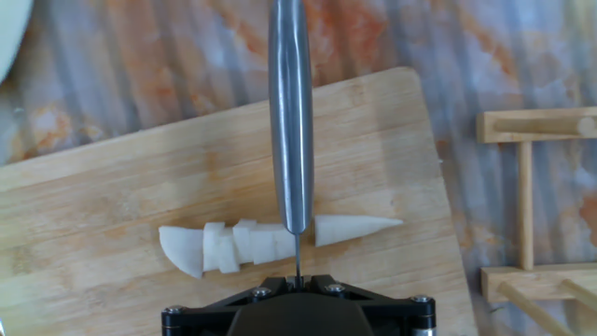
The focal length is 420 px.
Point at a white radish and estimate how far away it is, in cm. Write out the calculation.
Position in the image: (181, 241)
Edges: (180, 228), (180, 270)
Size in the image = 270 - 228 = 42 px
Physical size ~ 2.9 cm
Depth = focal length * physical size / size in the image = 420 * 2.9 / 42 = 29.0 cm
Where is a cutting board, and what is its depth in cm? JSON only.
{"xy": [181, 174], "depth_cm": 29.6}
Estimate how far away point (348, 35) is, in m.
0.302
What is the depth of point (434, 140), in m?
0.307
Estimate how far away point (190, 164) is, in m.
0.295
